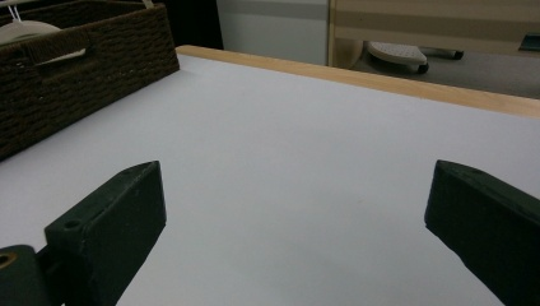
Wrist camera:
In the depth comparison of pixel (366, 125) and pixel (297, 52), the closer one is pixel (366, 125).
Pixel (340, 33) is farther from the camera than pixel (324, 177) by 1155 mm.
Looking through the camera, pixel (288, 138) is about 348 mm away.
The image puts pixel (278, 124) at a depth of 375 mm.
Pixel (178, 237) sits 250 mm from the camera.
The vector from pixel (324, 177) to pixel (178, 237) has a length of 153 mm.
